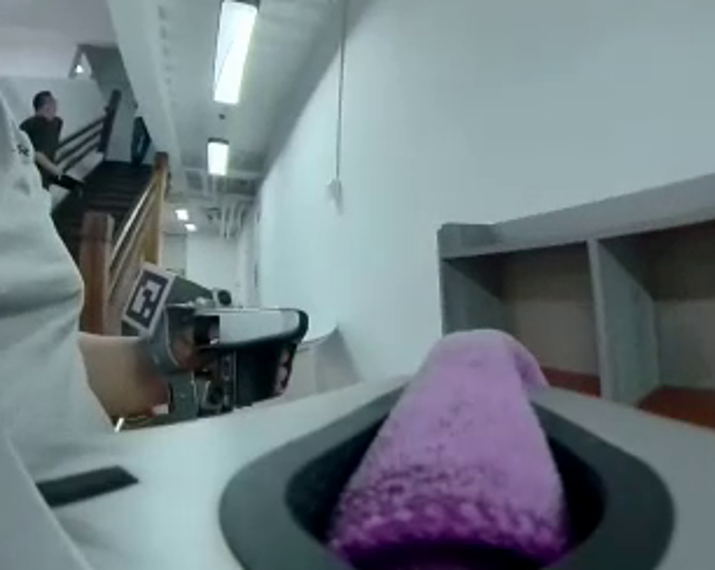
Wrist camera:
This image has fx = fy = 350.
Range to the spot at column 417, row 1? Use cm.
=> 90.5 cm
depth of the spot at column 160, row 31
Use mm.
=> 2107 mm
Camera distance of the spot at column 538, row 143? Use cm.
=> 53.9 cm
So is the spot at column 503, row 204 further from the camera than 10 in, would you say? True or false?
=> True
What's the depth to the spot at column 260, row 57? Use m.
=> 2.438 m
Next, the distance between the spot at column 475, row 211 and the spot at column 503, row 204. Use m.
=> 0.092 m
